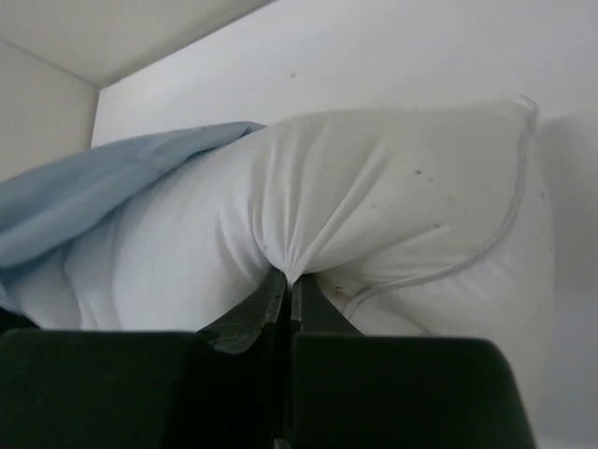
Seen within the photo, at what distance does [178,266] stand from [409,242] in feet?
0.34

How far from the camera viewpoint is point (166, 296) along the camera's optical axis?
0.17 meters

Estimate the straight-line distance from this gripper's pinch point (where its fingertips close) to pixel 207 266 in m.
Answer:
0.04

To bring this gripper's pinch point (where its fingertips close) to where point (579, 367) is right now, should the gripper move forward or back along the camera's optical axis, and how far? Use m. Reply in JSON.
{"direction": "forward", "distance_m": 0.143}

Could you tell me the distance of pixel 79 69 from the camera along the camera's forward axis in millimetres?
806

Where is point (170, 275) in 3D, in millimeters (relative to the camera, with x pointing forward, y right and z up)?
(169, -63, -25)

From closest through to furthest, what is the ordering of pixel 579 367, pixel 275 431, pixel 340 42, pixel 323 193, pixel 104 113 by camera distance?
1. pixel 275 431
2. pixel 323 193
3. pixel 579 367
4. pixel 340 42
5. pixel 104 113

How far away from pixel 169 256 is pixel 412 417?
160 mm

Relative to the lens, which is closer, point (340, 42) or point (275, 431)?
point (275, 431)

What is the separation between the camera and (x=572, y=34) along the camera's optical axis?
339mm

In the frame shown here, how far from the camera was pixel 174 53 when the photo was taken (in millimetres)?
718

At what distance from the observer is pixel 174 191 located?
0.18 meters

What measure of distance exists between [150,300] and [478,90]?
36.8cm

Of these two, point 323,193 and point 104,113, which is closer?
point 323,193

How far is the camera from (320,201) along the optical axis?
138 millimetres

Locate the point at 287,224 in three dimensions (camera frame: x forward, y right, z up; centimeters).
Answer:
(13.0, -0.7, -0.1)

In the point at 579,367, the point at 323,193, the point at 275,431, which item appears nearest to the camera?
the point at 275,431

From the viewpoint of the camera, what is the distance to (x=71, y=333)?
1.30 inches

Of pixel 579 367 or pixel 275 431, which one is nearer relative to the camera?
pixel 275 431

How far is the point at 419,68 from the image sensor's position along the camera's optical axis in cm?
41.9

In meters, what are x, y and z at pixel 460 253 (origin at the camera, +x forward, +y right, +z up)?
(0.170, 0.071, -0.014)

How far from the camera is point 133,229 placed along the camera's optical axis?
192 mm

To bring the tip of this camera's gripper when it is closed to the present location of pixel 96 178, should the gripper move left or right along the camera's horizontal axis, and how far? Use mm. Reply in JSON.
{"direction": "left", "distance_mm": 106}

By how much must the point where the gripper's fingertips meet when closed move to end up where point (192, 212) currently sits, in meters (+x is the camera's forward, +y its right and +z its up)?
(0.019, -0.047, 0.023)

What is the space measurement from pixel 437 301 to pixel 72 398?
15.4cm

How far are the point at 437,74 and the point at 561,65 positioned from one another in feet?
0.38

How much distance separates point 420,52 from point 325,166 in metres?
0.34
